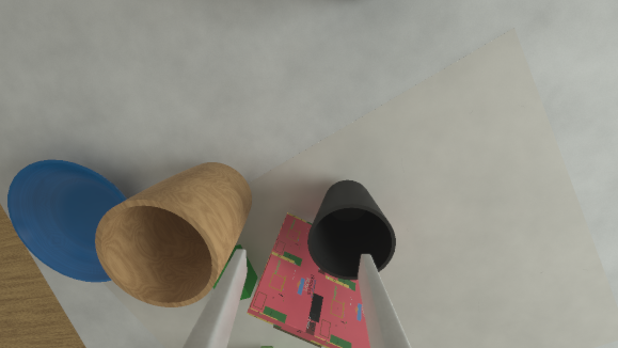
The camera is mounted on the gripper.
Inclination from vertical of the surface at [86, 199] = 90 degrees
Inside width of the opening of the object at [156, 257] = 3.2 inches
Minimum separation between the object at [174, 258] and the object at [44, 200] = 1.4 inches
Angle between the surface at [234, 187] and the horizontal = 85 degrees
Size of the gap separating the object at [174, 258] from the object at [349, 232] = 2.4 inches
